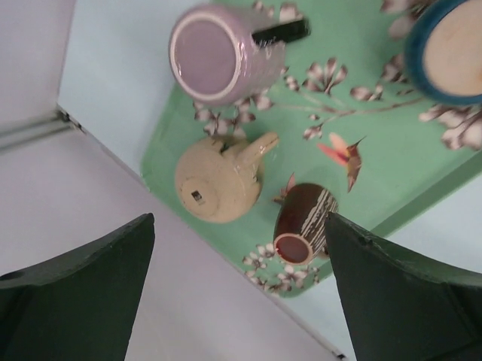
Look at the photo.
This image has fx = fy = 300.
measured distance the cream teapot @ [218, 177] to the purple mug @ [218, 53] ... 12 cm
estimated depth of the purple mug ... 24 cm
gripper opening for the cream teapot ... 10 cm
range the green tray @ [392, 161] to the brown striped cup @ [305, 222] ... 11 cm
